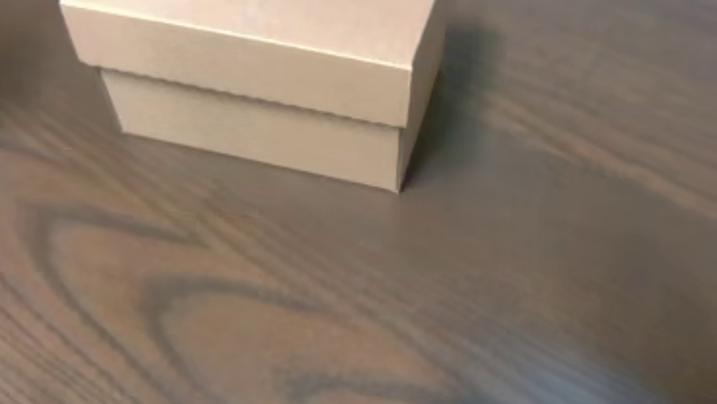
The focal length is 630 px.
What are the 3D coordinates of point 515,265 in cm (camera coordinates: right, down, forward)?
(9.3, 3.7, 36.6)

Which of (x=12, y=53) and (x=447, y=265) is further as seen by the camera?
(x=12, y=53)

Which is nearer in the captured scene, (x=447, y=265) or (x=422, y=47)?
(x=422, y=47)

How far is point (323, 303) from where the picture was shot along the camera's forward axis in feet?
1.15

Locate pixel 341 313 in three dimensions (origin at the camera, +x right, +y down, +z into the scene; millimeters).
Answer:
(-9, 62, 347)

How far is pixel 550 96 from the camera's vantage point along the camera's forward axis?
0.46 metres

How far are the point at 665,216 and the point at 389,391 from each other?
0.21 m

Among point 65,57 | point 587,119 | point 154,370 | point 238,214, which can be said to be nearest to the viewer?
point 154,370

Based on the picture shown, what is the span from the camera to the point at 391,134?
35.8 cm

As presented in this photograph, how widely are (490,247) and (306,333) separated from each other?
0.12 meters

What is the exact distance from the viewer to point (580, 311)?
1.134ft

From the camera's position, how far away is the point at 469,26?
507 millimetres

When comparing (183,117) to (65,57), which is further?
(65,57)

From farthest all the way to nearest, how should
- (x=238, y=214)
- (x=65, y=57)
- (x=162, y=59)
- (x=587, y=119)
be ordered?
(x=65, y=57) → (x=587, y=119) → (x=238, y=214) → (x=162, y=59)

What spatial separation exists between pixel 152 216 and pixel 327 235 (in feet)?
0.36

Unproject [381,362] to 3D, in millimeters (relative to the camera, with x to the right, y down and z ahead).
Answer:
(13, 85, 328)

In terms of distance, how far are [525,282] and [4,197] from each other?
32.4 centimetres

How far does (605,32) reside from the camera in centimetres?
50.3

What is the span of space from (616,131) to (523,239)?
0.12 metres

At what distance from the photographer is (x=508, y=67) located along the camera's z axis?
1.564ft

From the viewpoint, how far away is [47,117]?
1.459ft

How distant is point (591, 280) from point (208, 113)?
249mm

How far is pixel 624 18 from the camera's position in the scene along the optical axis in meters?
0.51
